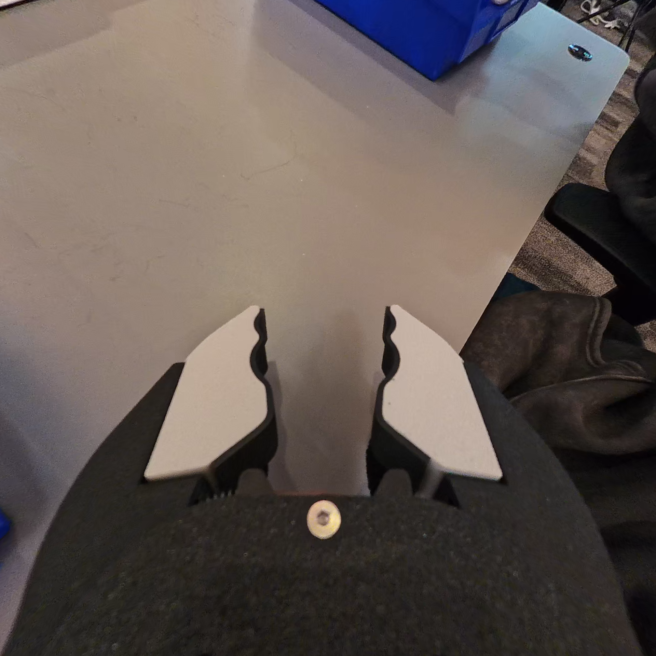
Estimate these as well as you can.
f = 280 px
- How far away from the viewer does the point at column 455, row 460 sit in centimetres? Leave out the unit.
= 6.2
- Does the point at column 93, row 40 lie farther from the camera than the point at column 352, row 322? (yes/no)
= yes
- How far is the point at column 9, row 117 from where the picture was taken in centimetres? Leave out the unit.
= 20.6
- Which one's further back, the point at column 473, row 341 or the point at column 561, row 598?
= point at column 473, row 341
